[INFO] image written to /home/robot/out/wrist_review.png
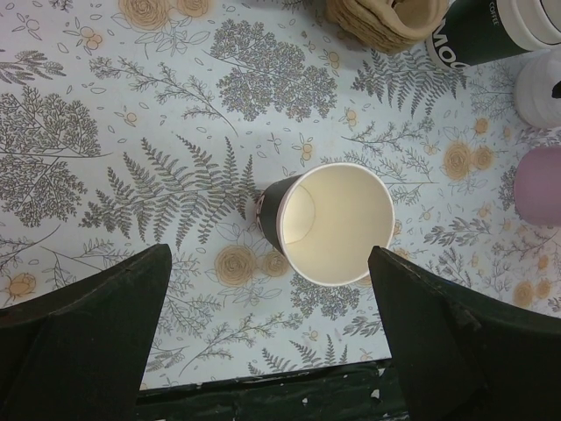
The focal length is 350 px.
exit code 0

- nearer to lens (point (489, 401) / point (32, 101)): Point (489, 401)
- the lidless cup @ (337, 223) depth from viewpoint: 0.312 m
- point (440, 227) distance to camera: 0.407 m
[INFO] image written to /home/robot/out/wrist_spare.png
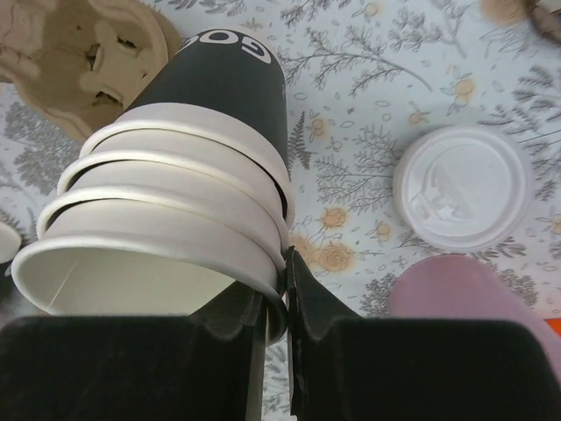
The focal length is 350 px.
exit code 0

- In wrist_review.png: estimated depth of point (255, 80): 0.319 m
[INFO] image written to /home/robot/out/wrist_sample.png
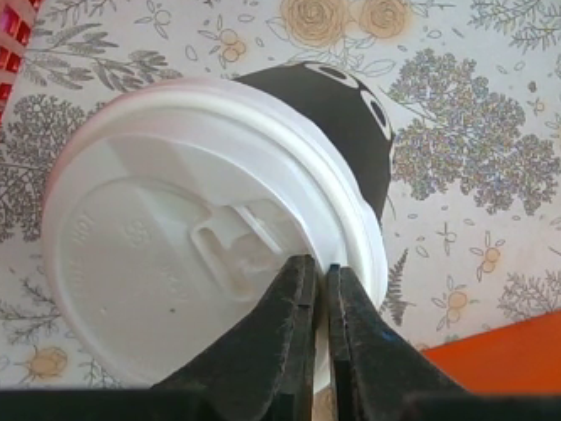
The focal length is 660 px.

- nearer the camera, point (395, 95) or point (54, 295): Point (54, 295)
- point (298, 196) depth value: 0.143 m
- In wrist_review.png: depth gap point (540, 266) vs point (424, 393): 0.375 m
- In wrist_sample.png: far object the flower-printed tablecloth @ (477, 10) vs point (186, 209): The flower-printed tablecloth @ (477, 10)
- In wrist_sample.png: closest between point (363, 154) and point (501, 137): Point (363, 154)
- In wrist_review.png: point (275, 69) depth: 0.325 m
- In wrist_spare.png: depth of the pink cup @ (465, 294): 0.246 m
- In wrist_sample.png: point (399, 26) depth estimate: 0.384 m
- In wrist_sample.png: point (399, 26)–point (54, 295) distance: 0.279 m
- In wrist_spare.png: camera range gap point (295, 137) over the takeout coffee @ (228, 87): 0.155 m
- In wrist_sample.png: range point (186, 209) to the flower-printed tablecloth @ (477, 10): 0.303 m
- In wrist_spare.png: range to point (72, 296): 0.129 m
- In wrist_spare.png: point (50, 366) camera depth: 0.031 m
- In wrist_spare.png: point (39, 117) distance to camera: 0.324 m
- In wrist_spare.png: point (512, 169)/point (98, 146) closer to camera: Point (98, 146)
